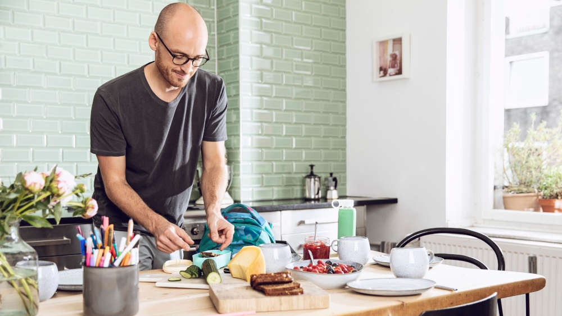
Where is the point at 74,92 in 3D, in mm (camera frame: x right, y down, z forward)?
(-1227, -387, 3402)

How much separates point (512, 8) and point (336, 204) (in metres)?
1.84

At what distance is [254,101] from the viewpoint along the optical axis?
3932 mm

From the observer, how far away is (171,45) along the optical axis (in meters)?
2.12

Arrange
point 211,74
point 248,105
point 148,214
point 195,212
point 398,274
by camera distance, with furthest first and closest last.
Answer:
point 248,105
point 195,212
point 211,74
point 148,214
point 398,274

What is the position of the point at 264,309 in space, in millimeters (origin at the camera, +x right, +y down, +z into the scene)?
(-38, 360, 1358)

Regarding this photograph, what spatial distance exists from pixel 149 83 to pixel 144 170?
1.17 ft

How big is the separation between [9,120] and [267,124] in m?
1.64

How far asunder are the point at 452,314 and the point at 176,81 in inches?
52.8

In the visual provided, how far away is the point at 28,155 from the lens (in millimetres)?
3248

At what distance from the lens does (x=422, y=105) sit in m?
3.84

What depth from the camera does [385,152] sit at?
162 inches

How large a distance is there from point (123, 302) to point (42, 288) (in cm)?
30

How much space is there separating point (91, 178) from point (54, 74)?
0.65m

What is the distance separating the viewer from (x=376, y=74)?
13.6ft

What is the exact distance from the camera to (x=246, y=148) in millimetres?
3891

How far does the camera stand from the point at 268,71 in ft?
13.1

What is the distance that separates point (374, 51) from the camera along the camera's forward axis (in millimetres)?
4148

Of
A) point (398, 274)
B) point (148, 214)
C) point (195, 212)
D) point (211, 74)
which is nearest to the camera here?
point (398, 274)

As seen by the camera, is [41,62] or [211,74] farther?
[41,62]

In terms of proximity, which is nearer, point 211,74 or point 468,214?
point 211,74

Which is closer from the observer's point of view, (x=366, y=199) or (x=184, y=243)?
(x=184, y=243)

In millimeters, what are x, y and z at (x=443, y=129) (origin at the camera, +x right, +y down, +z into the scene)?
(1049, -182, 3703)
